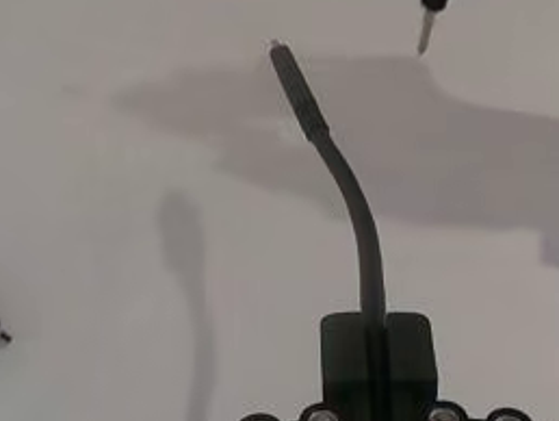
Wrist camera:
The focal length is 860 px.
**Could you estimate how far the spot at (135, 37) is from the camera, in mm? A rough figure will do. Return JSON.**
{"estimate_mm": 359}

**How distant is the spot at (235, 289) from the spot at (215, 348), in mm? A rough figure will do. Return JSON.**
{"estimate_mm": 22}

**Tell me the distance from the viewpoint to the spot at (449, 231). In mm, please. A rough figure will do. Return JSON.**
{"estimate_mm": 281}

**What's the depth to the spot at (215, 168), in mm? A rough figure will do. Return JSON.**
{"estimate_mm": 302}

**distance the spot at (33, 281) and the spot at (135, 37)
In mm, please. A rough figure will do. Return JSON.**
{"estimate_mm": 133}

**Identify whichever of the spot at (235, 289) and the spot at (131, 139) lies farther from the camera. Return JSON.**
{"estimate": "spot at (131, 139)"}

